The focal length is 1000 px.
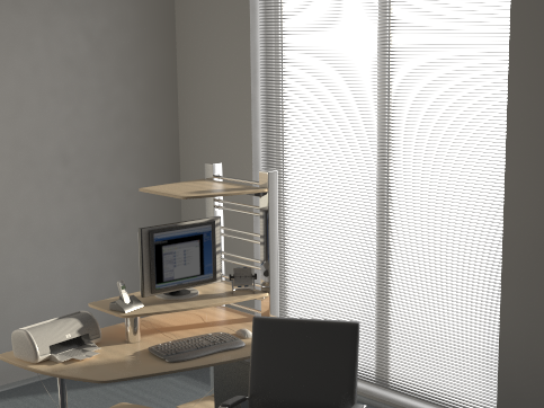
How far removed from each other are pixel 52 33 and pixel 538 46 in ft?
10.3

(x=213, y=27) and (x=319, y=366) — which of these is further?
(x=213, y=27)

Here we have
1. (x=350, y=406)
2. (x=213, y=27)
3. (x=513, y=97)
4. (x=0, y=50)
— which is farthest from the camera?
(x=213, y=27)

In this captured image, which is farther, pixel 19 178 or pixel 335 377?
pixel 19 178

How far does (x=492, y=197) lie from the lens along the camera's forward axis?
216 inches

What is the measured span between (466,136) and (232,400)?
217 cm

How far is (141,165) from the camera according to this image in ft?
23.5

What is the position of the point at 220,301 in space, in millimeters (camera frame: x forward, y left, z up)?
(5377, 280, -526)

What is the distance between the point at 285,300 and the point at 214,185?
1.55 m

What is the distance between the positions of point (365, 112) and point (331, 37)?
0.50 meters

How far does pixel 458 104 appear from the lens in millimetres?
5723

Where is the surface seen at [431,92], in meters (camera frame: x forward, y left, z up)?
(5.85, -0.93, 0.64)

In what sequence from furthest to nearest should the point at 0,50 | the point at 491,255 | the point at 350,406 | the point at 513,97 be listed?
the point at 0,50
the point at 491,255
the point at 513,97
the point at 350,406

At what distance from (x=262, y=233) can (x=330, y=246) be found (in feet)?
3.35

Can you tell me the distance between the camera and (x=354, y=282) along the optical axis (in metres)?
6.51

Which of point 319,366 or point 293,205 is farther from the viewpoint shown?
point 293,205

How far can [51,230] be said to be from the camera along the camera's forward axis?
6.70 metres

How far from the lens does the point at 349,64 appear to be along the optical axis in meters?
6.29

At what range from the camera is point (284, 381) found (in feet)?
14.6

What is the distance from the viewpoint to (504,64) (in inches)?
216

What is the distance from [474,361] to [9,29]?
351 cm

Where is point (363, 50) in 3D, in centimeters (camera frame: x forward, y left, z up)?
(604, -55, 92)

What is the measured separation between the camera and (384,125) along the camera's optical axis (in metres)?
5.99
